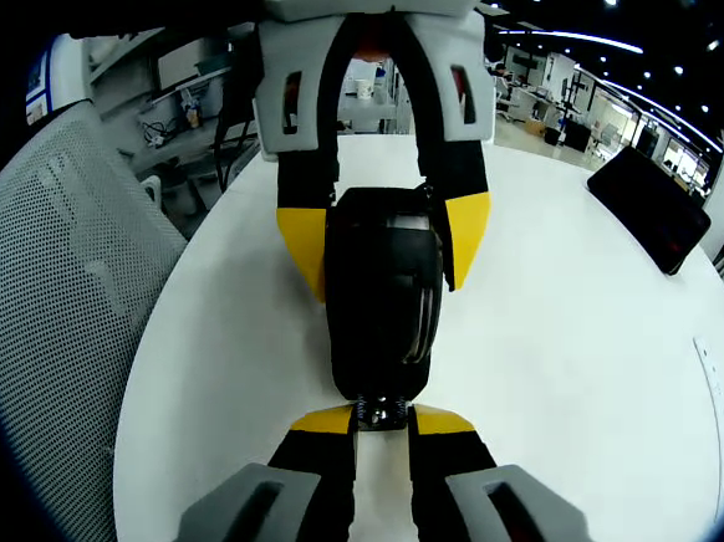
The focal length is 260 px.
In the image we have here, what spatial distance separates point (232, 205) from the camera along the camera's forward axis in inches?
10.46

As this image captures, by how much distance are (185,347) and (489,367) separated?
0.646 ft

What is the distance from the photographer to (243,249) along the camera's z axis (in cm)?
21.3

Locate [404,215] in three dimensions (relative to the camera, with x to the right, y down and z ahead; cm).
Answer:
(1.5, -2.0, 9.4)

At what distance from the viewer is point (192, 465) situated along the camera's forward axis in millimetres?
93

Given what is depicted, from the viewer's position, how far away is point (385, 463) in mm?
103

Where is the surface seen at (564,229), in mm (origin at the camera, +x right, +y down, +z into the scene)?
(230, -51, 235)

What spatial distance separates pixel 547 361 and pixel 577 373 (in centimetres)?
2.8

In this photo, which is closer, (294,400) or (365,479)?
(365,479)

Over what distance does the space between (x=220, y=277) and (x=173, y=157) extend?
1.119 metres

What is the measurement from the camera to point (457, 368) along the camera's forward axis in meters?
0.137

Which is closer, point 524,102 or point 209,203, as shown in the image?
point 209,203

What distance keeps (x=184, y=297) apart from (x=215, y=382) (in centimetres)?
8.3

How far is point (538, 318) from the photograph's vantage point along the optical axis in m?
0.157

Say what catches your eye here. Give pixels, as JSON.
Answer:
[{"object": "mesh chair", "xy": [67, 289]}]

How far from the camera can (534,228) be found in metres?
0.233

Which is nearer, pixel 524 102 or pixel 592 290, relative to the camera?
pixel 592 290

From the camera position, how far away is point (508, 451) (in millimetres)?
99
